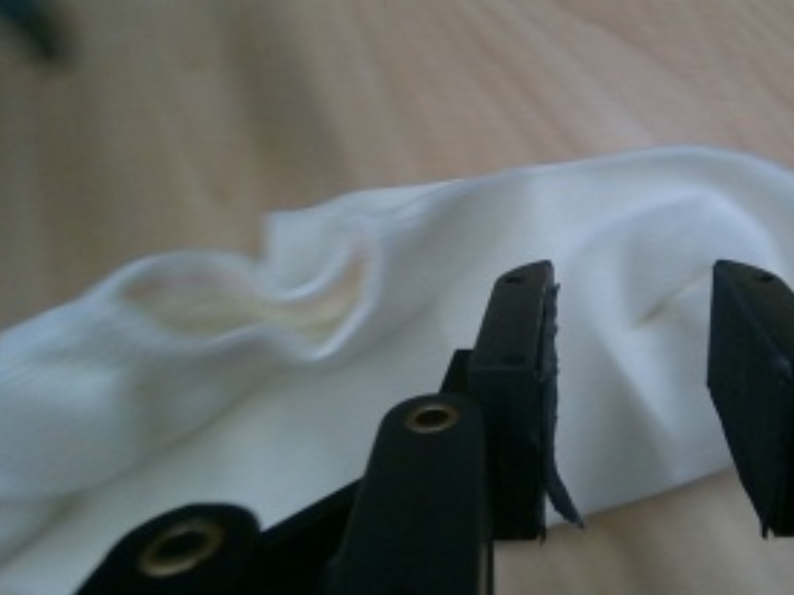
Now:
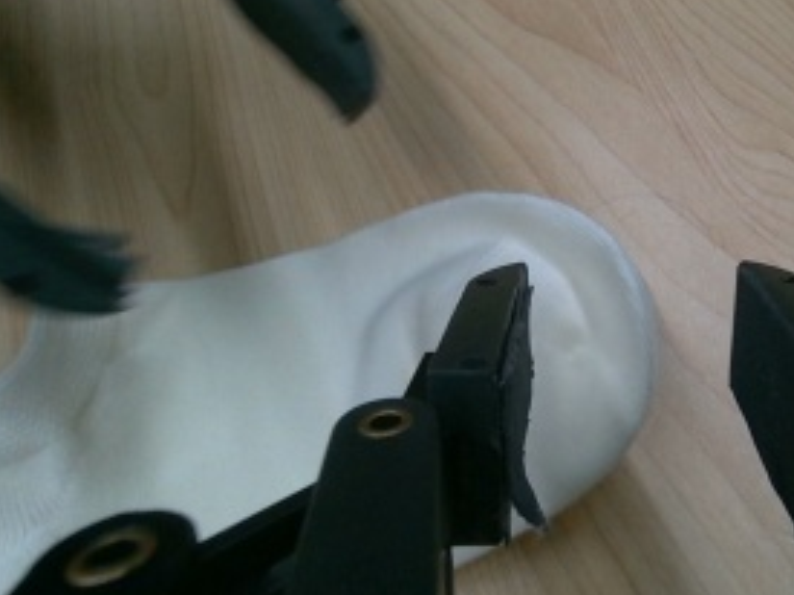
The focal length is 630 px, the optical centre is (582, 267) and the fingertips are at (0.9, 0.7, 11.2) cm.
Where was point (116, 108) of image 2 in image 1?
[152, 79]
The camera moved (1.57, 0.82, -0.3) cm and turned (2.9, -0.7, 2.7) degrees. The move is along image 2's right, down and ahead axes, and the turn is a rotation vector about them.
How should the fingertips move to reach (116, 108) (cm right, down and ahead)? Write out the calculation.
Same point in image 1: (152, 79)
Lens distortion: small
Corrected for the turn = (152, 79) rotated by (-2.9, 0.7, -2.7) degrees = (161, 134)
Disparity in x = 161 − 116 = 45 px
Pixels from centre = 161 − 582 = -421 px
Depth = (focal length × move right − pixels from centre × move ahead) ÷ disparity = (630 × 1.57 − (-421) × (-0.3)) ÷ 45 = (989.1 − 126.3) ÷ 45 = 862.8 ÷ 45 = 19.2 cm
Right of the camera = (x − centre x) × depth ÷ focal length = (116 − 582) × 19.2 ÷ 630 = -14.2 cm
Down from the camera = (y − centre y) × depth ÷ focal length = (108 − 267) × 19.2 ÷ 630 = -4.8 cm
Offset = (right, down, depth) − fingertips = (-14.2, -4.8, 19.2) − (0.9, 0.7, 11.2) = (-15.1, -5.5, 8.0) cm
Between the fingers? no
